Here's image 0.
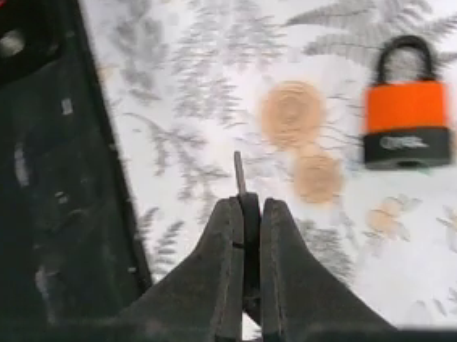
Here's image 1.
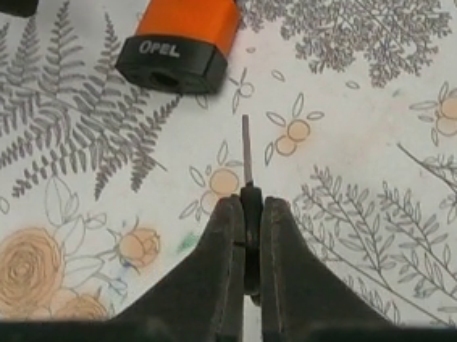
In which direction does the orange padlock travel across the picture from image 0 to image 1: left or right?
Left.
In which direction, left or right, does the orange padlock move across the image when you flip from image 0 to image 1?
Left.
